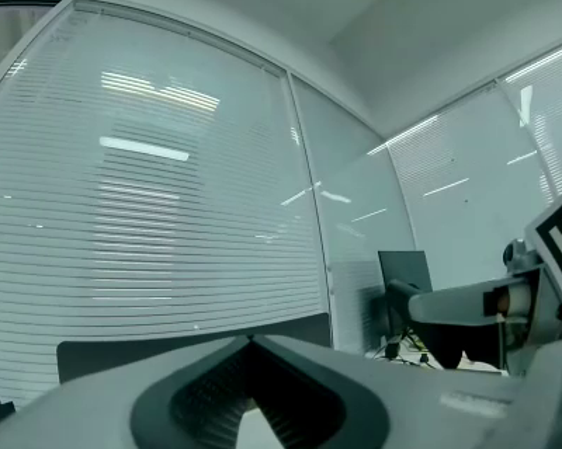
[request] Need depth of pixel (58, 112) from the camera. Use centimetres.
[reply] 35.2 centimetres.
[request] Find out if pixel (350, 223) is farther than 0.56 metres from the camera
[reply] Yes.
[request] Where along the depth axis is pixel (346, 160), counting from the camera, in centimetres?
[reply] 122.7 centimetres.
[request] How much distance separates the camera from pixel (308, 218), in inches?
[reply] 33.6 inches.
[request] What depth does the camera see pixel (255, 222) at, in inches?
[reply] 26.5 inches.
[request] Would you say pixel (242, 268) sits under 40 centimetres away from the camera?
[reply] No.
